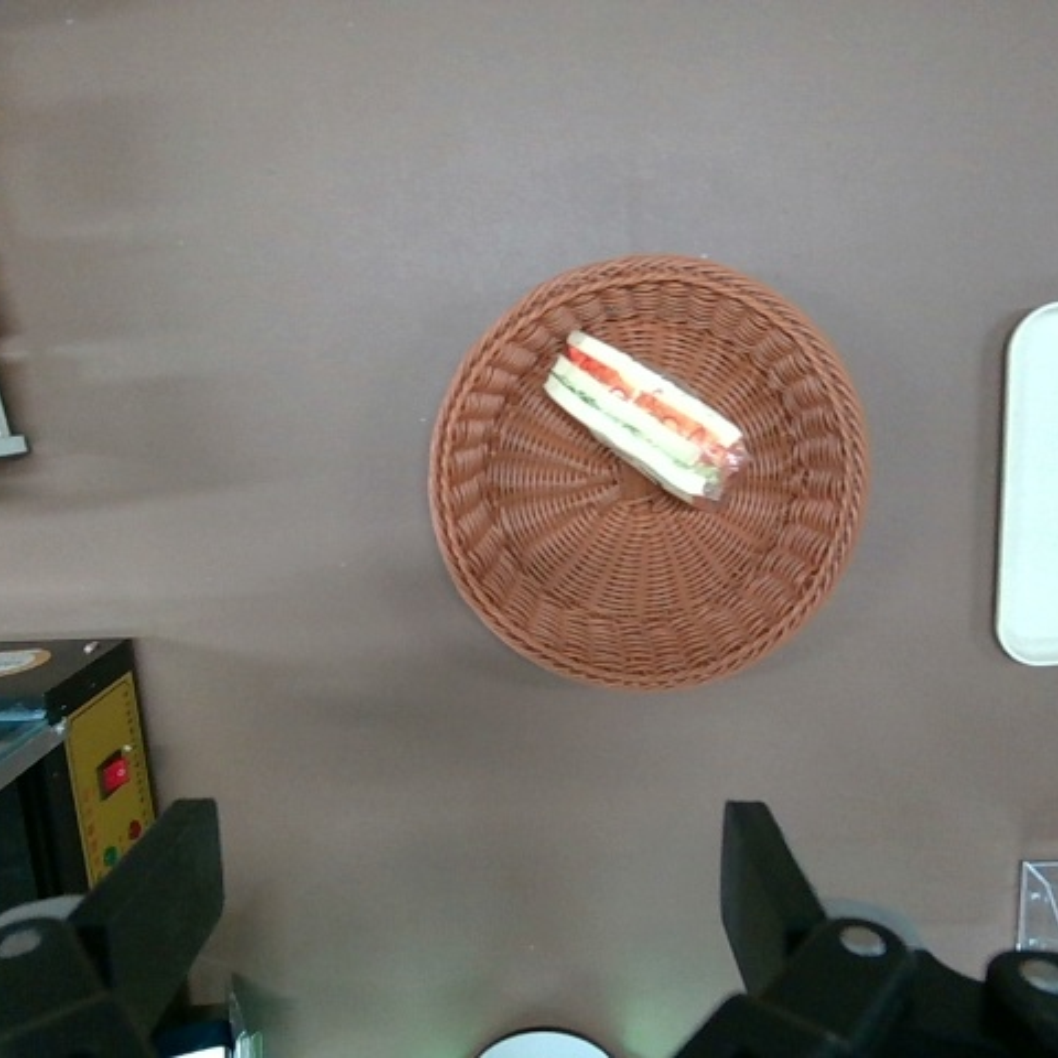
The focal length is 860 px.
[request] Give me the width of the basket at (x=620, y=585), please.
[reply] 29.1cm
